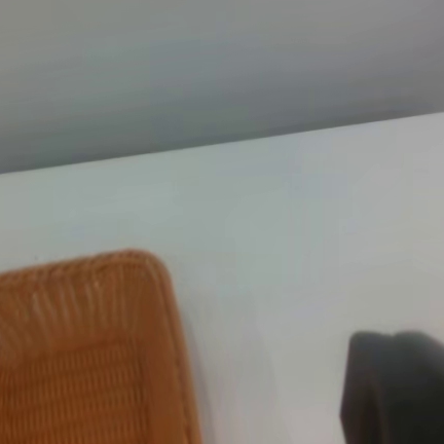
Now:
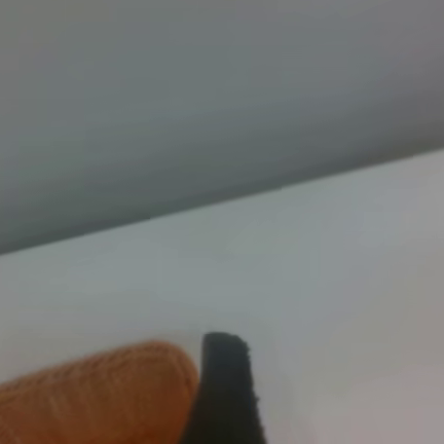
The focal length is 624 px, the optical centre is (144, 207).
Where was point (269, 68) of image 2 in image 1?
[262, 20]
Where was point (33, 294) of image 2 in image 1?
[18, 213]
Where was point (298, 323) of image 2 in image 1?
[265, 253]
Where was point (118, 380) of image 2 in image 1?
[97, 283]
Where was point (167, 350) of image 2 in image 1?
[145, 258]
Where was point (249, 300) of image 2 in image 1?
[221, 231]
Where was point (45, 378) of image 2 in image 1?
[30, 274]
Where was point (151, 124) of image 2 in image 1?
[145, 64]
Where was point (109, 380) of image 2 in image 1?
[89, 282]
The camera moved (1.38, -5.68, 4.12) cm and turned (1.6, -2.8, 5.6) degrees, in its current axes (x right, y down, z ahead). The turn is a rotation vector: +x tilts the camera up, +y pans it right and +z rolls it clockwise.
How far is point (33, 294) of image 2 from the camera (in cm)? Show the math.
Match in image 1: (18, 213)
Lens distortion: small
Without the rotation = (18, 213) rotated by (-1.6, 2.8, -5.6) degrees = (51, 241)
Shift in y = 241 − 294 = -53 px
Pixels from centre = 241 − 207 = 34 px
Depth = (focal length × move down − pixels from centre × move ahead) ÷ shift = (624 × (-5.68) − 34 × 4.12) ÷ (-53) = (-3544.32 − 140.08) ÷ (-53) = -3684.4 ÷ (-53) = 69.5 cm
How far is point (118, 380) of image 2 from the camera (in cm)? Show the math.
Match in image 1: (97, 283)
Lens distortion: small
Without the rotation = (97, 283) rotated by (-1.6, 2.8, -5.6) degrees = (136, 303)
Shift in y = 303 − 380 = -77 px
Pixels from centre = 303 − 207 = 96 px
Depth = (focal length × move down − pixels from centre × move ahead) ÷ shift = (624 × (-5.68) − 96 × 4.12) ÷ (-77) = (-3544.32 − 395.52) ÷ (-77) = -3939.84 ÷ (-77) = 51.2 cm
